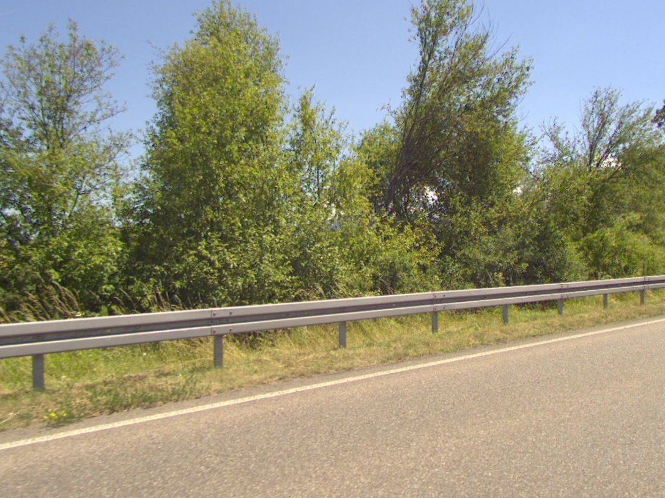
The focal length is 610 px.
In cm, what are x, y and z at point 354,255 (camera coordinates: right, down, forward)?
(51, 16, 1430)

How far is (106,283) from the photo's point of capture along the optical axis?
11437mm

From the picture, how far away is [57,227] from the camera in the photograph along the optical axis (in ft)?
33.5

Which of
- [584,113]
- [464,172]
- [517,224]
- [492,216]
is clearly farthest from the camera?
[584,113]

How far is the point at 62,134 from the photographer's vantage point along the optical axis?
10762 millimetres

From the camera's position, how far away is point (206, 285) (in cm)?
1122

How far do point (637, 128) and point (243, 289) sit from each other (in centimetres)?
2064

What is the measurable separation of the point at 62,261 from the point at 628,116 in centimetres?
2336

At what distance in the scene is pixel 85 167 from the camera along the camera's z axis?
1050 cm

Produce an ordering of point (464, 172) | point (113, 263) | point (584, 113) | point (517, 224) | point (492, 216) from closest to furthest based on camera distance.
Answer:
point (113, 263) < point (517, 224) < point (492, 216) < point (464, 172) < point (584, 113)

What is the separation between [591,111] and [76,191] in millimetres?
22557

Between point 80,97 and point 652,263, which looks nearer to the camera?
point 80,97

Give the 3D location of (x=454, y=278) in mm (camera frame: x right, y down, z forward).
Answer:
(3284, 759, 16406)

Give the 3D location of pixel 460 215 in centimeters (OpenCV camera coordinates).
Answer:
(368, -94, 1758)

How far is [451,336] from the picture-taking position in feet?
30.8

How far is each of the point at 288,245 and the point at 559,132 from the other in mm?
19043

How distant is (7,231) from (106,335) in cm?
506

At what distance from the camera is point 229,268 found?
10485 millimetres

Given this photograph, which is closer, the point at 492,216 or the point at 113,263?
the point at 113,263

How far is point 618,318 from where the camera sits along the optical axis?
40.0 feet

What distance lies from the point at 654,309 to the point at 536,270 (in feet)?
10.8

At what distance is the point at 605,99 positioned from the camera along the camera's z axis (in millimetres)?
25578
